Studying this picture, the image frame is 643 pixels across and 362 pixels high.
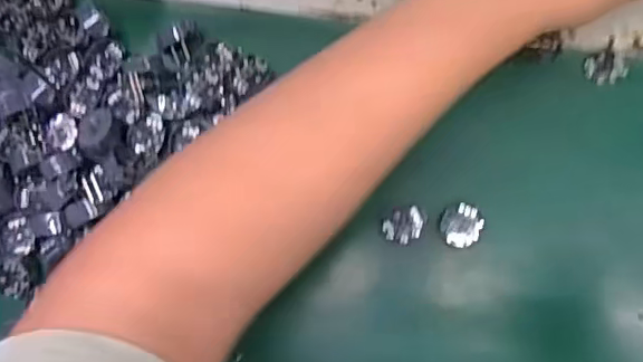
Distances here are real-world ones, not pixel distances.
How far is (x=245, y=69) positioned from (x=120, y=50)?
3.53 inches

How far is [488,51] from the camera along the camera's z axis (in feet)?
1.047

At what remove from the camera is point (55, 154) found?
423mm

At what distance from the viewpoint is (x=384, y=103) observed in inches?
12.05

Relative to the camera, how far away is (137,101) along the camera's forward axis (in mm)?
430

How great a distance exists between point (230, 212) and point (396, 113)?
0.312 ft

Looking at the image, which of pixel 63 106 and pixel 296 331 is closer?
pixel 63 106

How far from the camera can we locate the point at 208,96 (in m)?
0.417

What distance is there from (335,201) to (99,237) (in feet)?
0.358

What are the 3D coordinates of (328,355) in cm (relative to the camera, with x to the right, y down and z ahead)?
(0.6, 14.2, 51.4)

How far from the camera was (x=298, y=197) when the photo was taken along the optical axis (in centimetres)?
29.5

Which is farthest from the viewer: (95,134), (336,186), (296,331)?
(296,331)

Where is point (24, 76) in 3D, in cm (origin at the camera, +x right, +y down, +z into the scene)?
(-20.2, -7.1, 43.0)

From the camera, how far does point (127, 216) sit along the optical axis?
0.276 m

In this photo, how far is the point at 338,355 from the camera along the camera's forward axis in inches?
20.38

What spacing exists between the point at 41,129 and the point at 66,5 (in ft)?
0.291

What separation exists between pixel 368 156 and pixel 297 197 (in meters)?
0.042

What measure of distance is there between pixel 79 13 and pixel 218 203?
0.786 ft

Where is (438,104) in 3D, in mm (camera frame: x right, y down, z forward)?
(58, -38, 317)

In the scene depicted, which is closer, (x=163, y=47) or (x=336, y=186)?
(x=336, y=186)

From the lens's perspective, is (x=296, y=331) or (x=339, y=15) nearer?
(x=339, y=15)

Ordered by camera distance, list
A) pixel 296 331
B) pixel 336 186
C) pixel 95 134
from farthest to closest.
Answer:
1. pixel 296 331
2. pixel 95 134
3. pixel 336 186

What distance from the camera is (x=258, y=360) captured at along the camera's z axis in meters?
0.486
